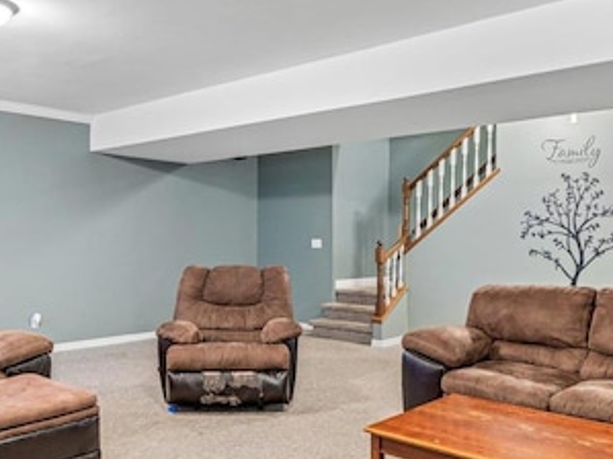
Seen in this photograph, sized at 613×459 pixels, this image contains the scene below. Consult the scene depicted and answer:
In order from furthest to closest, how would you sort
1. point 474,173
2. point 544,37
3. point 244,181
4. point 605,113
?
1. point 244,181
2. point 474,173
3. point 605,113
4. point 544,37

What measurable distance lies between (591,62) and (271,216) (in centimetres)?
556

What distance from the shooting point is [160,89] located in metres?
5.64

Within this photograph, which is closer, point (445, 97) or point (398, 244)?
point (445, 97)

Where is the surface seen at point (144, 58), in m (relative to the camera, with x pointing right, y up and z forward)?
(-1.21, 1.27, 4.69)

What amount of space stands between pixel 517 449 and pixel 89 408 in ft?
6.03

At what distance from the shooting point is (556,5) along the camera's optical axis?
363cm

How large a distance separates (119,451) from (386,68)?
2.99m

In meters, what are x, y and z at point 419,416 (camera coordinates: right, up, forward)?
(0.49, -0.82, 2.76)

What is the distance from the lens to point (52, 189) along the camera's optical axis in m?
6.53

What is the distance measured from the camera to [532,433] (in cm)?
256

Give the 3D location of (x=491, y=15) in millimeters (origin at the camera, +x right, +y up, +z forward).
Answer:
(1092, 1272, 3836)

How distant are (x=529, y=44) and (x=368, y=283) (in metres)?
5.00

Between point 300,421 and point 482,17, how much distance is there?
278cm

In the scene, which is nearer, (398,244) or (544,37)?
(544,37)

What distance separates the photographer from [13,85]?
5486 millimetres

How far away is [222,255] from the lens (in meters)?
8.31

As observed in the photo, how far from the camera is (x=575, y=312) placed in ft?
12.7

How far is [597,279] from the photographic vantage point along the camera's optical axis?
6.16 m

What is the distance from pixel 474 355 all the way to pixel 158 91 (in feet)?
11.9

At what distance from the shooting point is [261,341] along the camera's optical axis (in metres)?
4.65

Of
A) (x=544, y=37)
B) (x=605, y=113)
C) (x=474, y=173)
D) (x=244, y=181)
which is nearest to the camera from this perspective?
(x=544, y=37)

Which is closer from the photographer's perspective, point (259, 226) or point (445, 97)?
point (445, 97)
